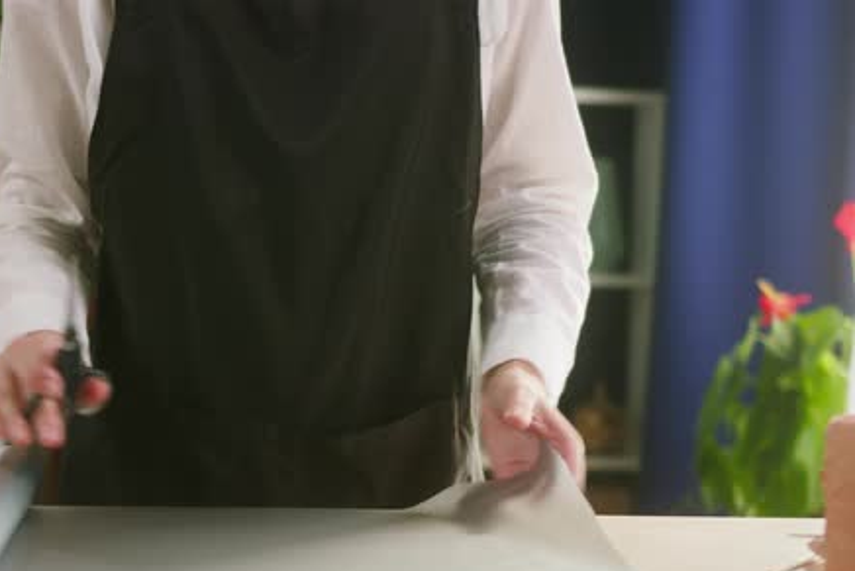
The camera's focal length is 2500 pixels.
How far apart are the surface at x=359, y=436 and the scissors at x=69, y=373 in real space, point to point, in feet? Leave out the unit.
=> 1.2
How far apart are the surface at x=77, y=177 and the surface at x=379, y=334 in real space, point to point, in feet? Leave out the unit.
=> 1.3
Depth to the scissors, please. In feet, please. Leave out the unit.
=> 8.1
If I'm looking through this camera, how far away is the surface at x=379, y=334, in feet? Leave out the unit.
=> 8.8
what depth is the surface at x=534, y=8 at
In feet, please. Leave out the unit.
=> 9.0
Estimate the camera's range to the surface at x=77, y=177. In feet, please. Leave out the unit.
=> 9.1
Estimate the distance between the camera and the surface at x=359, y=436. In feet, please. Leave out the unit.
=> 8.8
